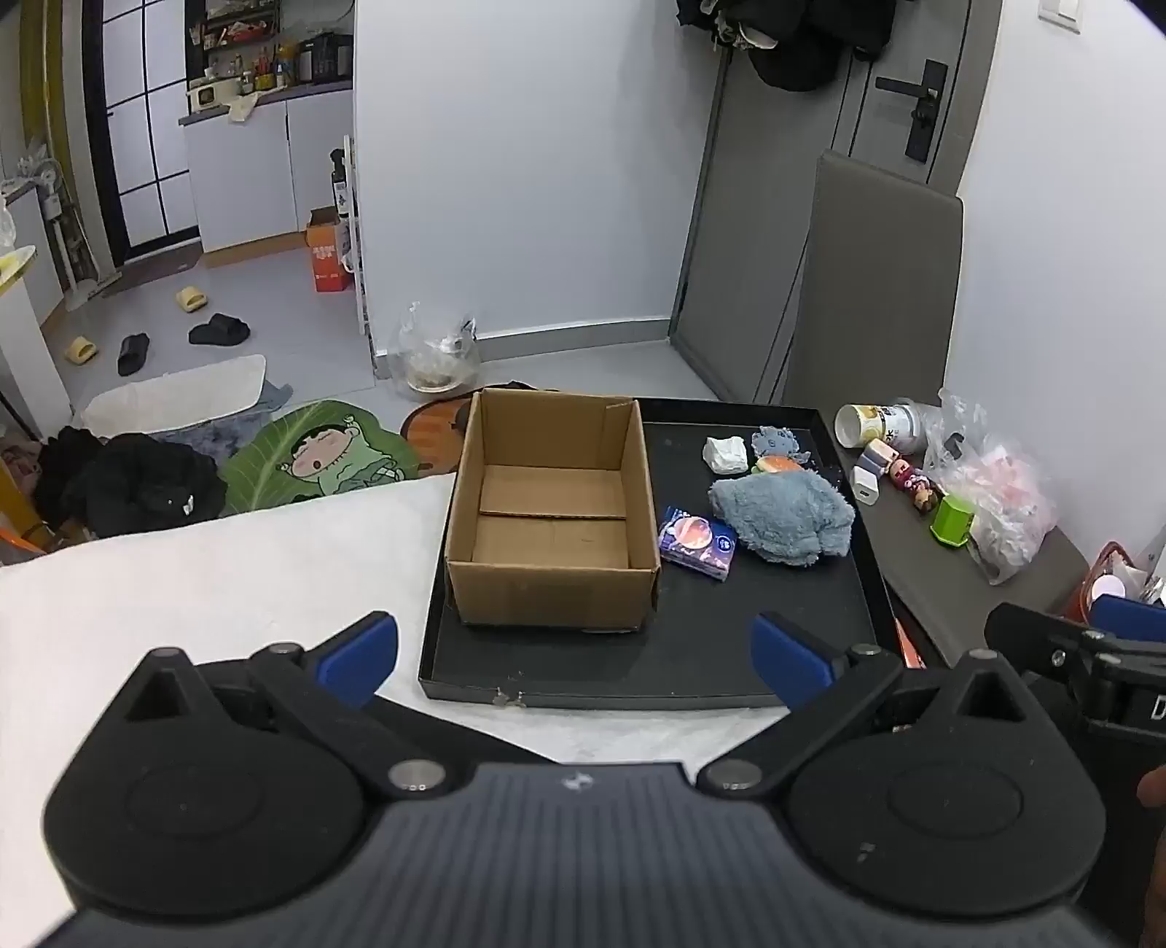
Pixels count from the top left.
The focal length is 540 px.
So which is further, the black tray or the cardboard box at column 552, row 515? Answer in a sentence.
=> In terms of distance to the camera, between the black tray and the cardboard box at column 552, row 515 the larger belongs to the cardboard box.
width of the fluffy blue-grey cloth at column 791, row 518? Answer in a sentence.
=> The fluffy blue-grey cloth at column 791, row 518 is approximately 3.3 in in width.
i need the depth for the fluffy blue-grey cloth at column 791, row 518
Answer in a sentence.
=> Looking through the camera, the fluffy blue-grey cloth at column 791, row 518 is about 18.2 in away.
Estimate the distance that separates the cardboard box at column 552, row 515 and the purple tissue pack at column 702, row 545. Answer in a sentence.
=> The estimated distance from the purple tissue pack at column 702, row 545 to the cardboard box at column 552, row 515 is 5.5 in.
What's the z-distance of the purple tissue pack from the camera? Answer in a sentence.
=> The purple tissue pack sits 18.8 in from the camera.
